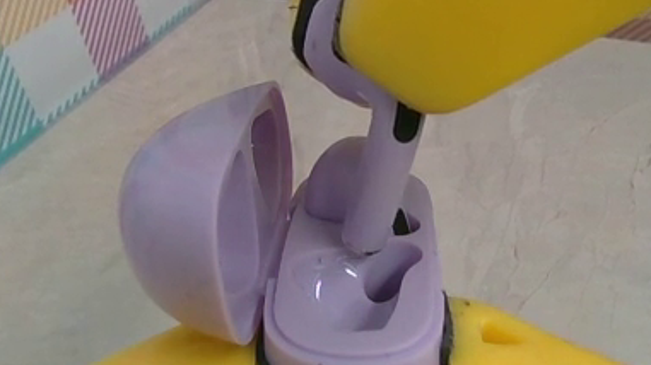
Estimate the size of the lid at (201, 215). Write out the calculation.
Actual span ≈ 2.6 cm
Edges: (183, 321), (222, 97)
Span in the image = √((222 - 183)² + (321 - 97)²) = 227 px
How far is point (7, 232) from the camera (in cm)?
53.8
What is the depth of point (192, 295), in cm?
6.7
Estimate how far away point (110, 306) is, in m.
0.47
